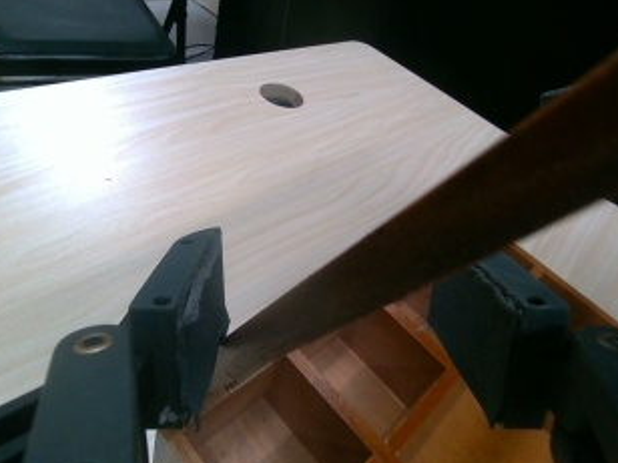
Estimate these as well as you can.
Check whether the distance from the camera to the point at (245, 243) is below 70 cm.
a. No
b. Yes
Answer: b. Yes
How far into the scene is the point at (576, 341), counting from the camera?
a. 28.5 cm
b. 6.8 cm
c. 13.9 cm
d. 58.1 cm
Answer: b. 6.8 cm
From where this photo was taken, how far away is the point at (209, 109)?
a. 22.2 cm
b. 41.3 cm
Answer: b. 41.3 cm
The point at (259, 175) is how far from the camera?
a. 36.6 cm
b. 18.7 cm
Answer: a. 36.6 cm
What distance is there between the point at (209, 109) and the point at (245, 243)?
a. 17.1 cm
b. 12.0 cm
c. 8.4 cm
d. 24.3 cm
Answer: a. 17.1 cm
